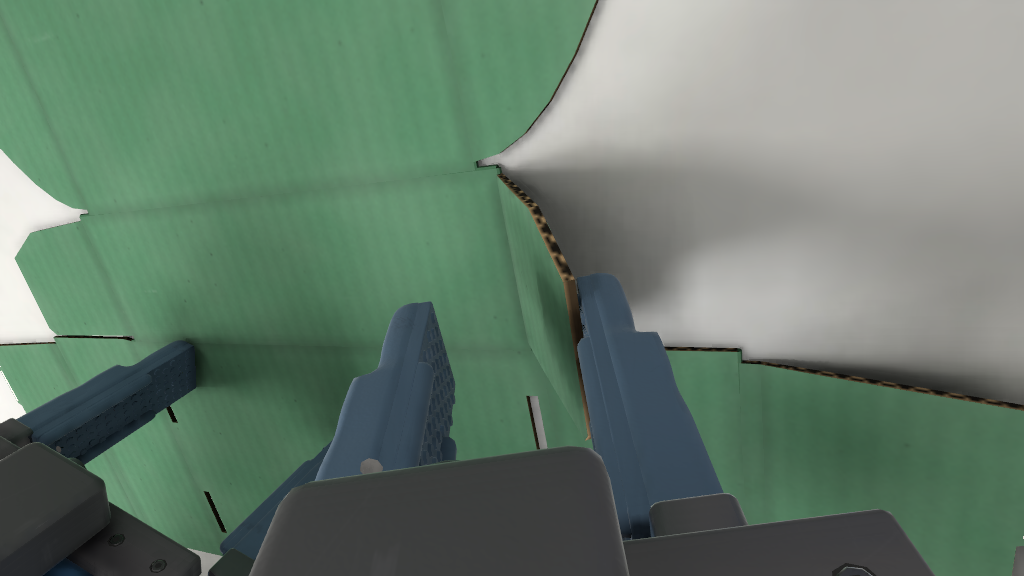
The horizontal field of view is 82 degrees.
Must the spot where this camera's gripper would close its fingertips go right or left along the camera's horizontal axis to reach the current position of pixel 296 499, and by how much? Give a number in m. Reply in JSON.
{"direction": "left", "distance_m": 0.020}

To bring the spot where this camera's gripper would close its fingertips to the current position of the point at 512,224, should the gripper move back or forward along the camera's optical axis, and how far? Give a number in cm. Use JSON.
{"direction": "forward", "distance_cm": 2.7}

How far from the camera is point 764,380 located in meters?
0.188

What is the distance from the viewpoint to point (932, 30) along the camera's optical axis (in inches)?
5.56

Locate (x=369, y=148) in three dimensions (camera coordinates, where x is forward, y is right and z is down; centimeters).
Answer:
(21.0, -5.1, -4.9)

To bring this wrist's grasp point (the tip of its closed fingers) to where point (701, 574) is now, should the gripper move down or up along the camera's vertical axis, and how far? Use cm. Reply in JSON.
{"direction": "down", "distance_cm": 1.9}

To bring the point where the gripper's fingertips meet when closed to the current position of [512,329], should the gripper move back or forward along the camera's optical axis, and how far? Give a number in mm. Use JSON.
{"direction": "forward", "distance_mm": 60}

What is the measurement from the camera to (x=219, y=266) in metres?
0.263

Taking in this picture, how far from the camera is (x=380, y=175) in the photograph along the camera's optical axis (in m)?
0.213

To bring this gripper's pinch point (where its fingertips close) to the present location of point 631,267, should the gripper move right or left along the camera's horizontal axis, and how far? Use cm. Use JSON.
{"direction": "right", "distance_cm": 3.9}

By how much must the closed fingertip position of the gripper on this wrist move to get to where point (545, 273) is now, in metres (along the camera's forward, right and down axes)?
(-0.004, 0.008, -0.016)

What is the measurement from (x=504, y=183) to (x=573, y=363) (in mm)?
65

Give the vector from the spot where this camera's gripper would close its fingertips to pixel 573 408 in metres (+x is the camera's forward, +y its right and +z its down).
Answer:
(0.003, 0.017, 0.021)

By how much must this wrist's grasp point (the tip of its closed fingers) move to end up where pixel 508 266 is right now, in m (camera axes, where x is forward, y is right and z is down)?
(0.050, -0.001, -0.020)

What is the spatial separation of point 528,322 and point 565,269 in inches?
2.55

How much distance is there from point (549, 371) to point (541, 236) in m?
0.046

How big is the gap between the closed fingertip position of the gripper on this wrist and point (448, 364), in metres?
0.020

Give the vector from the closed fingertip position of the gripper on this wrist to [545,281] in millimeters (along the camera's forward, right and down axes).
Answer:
(-2, 9, -14)

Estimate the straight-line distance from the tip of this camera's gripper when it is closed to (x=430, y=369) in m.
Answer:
0.035

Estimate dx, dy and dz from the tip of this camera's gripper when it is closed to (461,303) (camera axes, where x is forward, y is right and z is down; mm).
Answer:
(63, -19, -6)
